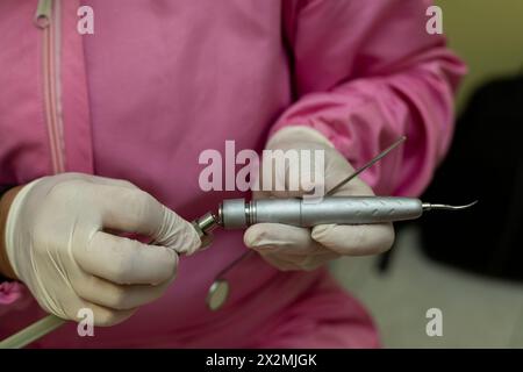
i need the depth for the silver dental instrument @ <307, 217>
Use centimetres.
roughly 54.5 centimetres
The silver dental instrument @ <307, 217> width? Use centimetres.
roughly 1.7 centimetres
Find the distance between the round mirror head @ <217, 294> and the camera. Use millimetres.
roughly 637 millimetres
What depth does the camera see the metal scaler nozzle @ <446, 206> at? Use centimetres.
roughly 56.4 centimetres
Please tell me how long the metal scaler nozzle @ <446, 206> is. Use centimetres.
roughly 3.2 centimetres
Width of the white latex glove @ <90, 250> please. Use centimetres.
roughly 8.2 centimetres
